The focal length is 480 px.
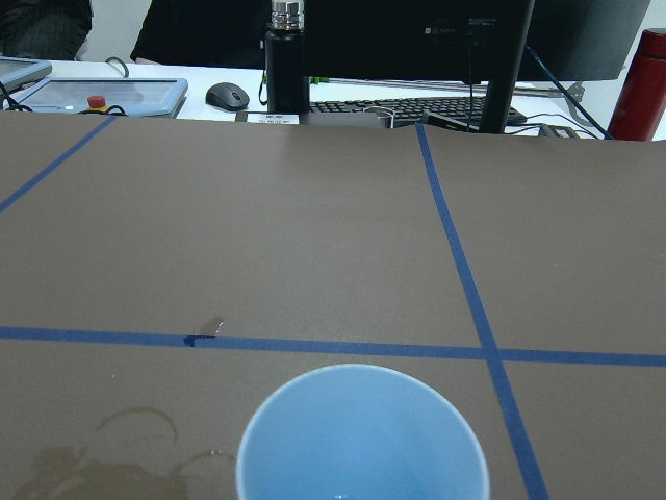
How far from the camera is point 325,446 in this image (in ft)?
0.62

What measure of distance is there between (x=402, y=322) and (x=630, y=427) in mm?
139

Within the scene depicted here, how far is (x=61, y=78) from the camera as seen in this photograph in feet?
3.25

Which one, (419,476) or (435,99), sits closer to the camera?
(419,476)

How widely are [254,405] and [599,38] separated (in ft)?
2.53

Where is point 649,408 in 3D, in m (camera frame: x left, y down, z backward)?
(-0.179, 0.091, -0.271)

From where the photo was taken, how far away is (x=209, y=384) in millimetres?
273

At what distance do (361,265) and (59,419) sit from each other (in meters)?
0.22

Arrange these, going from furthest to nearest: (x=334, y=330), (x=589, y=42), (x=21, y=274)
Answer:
(x=589, y=42) > (x=21, y=274) > (x=334, y=330)

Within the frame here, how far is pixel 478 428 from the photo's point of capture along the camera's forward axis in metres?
0.26

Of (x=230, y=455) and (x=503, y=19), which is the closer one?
(x=230, y=455)

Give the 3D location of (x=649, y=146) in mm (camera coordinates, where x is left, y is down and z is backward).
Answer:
(-407, -131, -615)

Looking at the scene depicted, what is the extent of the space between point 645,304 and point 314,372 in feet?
0.96

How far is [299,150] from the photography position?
558mm

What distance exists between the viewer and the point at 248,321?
0.32m

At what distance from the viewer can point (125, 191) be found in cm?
45.9

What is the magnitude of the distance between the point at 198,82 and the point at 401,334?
38.29 inches

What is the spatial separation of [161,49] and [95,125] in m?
0.93

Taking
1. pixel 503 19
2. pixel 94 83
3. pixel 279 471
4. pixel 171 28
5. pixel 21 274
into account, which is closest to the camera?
pixel 279 471

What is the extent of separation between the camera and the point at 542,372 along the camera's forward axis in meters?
0.29

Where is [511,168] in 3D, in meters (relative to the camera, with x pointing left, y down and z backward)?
(-0.201, -0.090, -0.542)

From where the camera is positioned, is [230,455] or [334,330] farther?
[334,330]

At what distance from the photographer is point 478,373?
288mm
